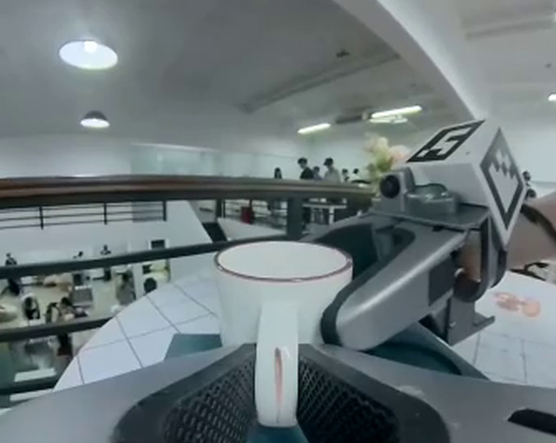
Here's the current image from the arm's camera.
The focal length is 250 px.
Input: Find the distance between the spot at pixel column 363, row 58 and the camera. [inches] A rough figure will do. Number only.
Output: 153
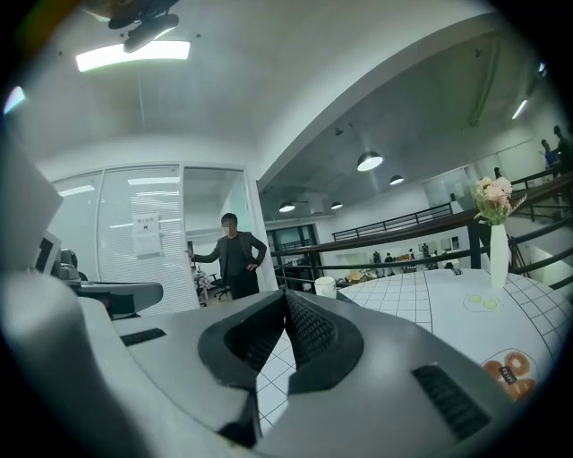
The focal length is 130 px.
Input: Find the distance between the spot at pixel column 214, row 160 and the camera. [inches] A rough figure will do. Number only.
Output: 67
